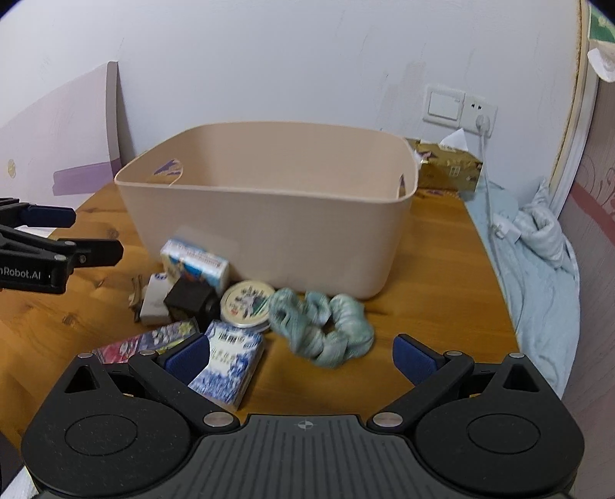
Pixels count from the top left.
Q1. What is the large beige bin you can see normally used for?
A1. It is normally used for holding or storing things.

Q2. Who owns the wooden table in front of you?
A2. I can't tell who owns the table from what I see.

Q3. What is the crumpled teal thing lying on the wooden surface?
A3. It is a piece of cloth.

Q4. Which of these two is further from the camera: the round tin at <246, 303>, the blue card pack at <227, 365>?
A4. My answer is the round tin.

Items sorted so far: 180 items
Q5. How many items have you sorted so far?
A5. I have sorted 180 items so far.

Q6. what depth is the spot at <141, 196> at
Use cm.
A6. About 23.2 centimeters.

